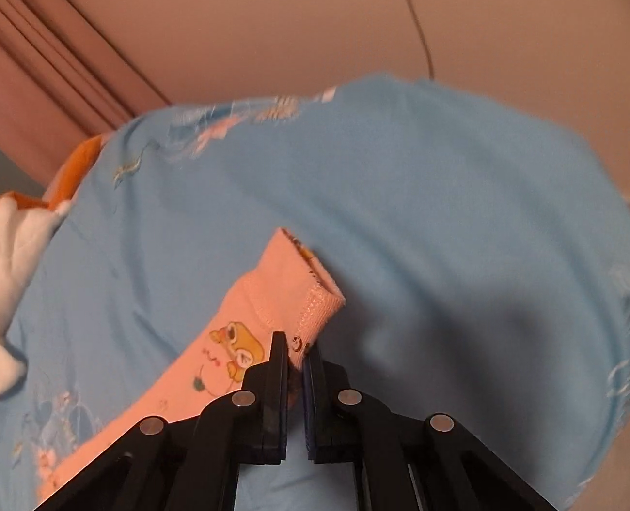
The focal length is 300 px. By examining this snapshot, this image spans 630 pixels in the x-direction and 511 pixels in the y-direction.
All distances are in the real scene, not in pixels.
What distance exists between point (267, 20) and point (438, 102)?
27.43 inches

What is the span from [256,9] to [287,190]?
722 millimetres

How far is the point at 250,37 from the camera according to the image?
2.273 feet

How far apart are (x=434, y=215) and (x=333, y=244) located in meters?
0.067

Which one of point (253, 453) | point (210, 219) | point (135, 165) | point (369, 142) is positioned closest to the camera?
point (253, 453)

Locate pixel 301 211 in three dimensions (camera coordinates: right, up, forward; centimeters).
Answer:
(-1.0, 3.2, 21.7)

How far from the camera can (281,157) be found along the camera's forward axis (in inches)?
10.44

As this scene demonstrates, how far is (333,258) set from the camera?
18.4 cm

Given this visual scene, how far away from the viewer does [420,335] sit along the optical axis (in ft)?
0.482

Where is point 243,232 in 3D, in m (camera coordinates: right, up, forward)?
(-0.058, 0.019, 0.240)

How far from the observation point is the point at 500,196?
163 millimetres

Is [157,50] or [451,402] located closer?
[451,402]

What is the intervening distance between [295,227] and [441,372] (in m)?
0.137

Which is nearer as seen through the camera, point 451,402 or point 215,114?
point 451,402

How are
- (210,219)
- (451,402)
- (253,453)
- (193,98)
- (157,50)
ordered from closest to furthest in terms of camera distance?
1. (253,453)
2. (451,402)
3. (210,219)
4. (157,50)
5. (193,98)

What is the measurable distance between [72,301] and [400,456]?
1.545 ft

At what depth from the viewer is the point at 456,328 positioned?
0.464 ft

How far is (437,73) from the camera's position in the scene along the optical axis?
0.524m

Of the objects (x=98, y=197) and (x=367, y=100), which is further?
(x=98, y=197)

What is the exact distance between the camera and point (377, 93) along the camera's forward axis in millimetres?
236

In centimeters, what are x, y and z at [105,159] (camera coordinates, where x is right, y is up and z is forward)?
(-40.7, 19.4, 46.3)

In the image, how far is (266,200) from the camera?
24.5 cm

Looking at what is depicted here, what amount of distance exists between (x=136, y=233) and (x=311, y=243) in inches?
10.43
